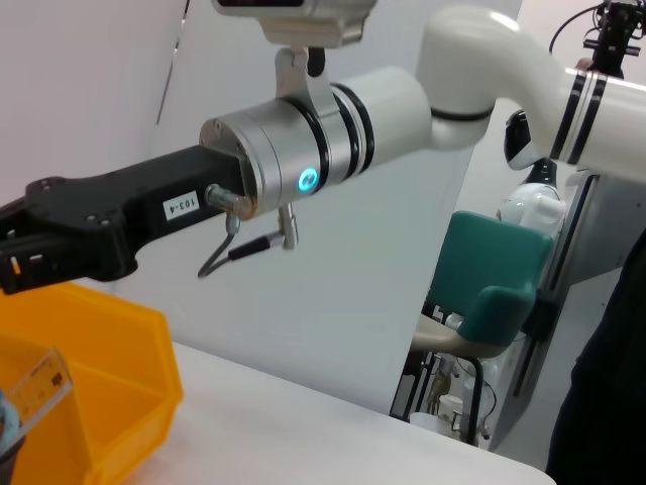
### how far away is pixel x=437, y=423 from the camera in this shot
Report lengths in m.
2.147m

### Please report the distance between the lens and pixel x=562, y=369. Report lengths in m.
1.895m

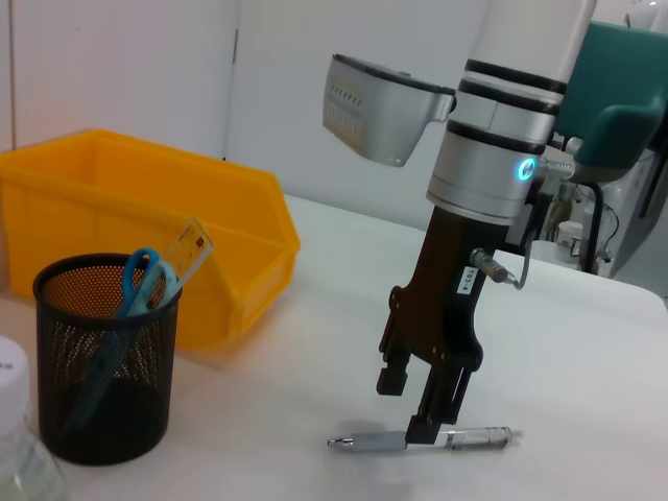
### how far away is pixel x=243, y=290 from the camera in this shot
Report lengths in m.
0.481m

### Please report the distance between the lens and pixel x=612, y=51. Report lengths in m.
1.595m

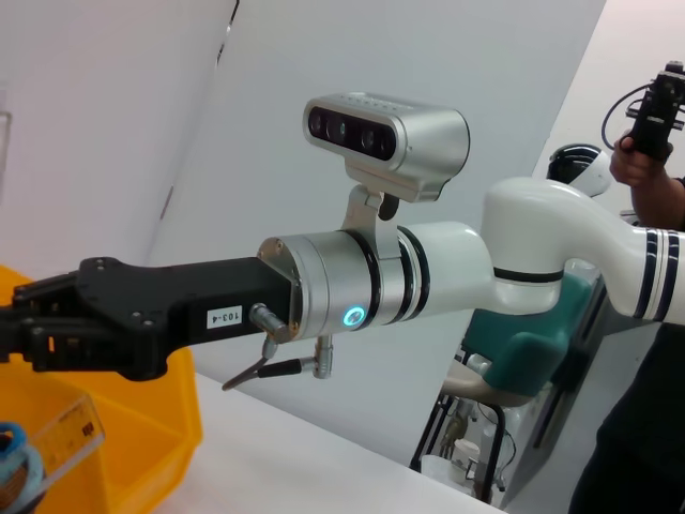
### how far away is pixel x=140, y=84 from the camera in this shot
Report lengths in m.
0.650m

### Please report the distance between the lens and pixel x=44, y=28. Report lengths in m.
0.489m

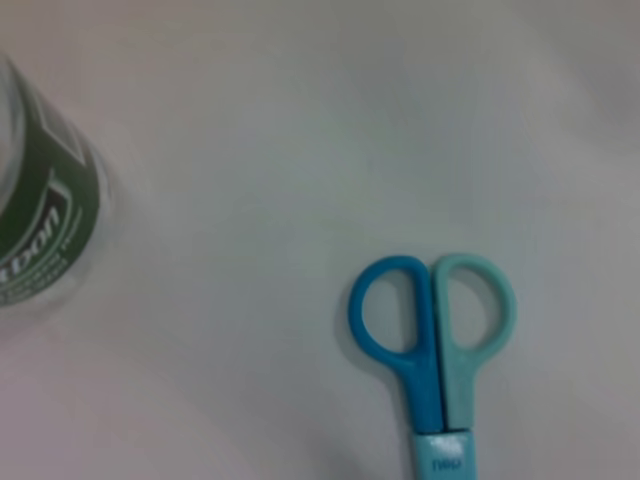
### how far away is pixel x=286, y=343 from the camera in this shot
Report lengths in m.
0.194m

### Please report the distance between the lens and pixel x=90, y=20. Report lengths in m.
0.203m

